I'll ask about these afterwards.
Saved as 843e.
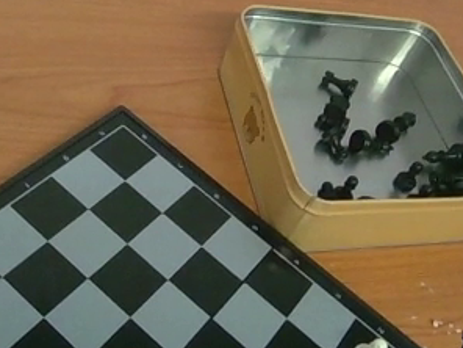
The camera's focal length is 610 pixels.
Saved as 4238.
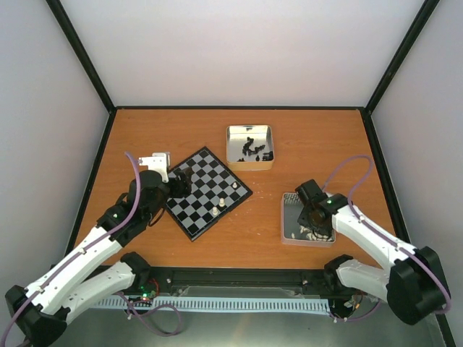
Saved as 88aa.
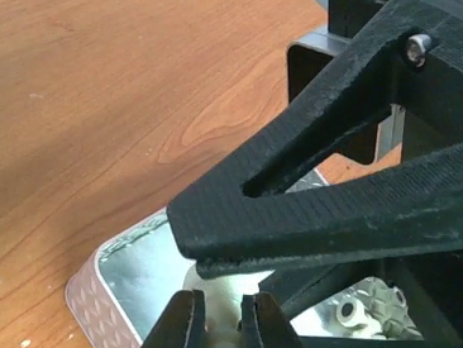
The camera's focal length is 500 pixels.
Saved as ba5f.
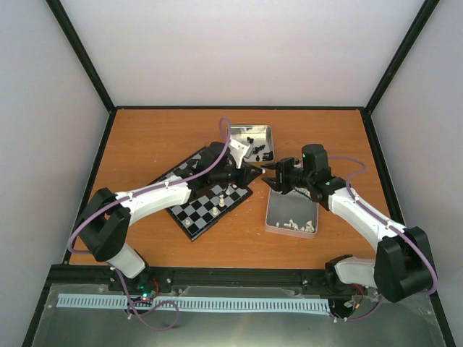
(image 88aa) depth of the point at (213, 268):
9.3 centimeters.
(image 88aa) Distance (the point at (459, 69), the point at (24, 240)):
23.8 centimeters.
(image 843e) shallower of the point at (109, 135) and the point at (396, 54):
The point at (109, 135).
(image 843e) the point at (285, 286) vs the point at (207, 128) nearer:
The point at (285, 286).
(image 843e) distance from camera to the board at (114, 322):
32.6 centimeters.
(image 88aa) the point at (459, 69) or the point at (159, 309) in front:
The point at (459, 69).
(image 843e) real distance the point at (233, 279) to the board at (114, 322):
7.4 centimeters.
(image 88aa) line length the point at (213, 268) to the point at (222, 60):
34.7 centimeters.
